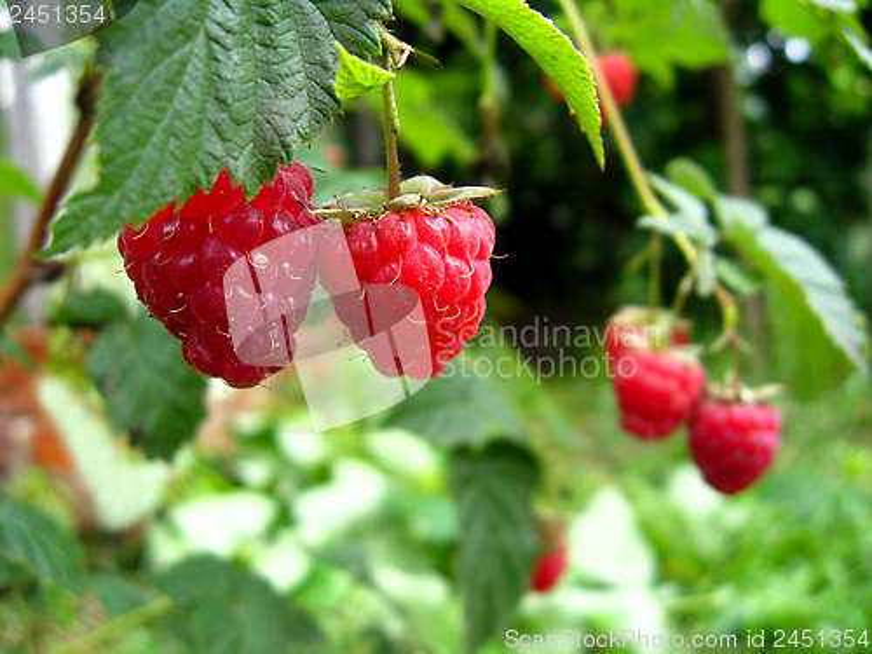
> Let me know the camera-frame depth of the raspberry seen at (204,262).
12.0 cm
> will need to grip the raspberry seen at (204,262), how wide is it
2.0 cm
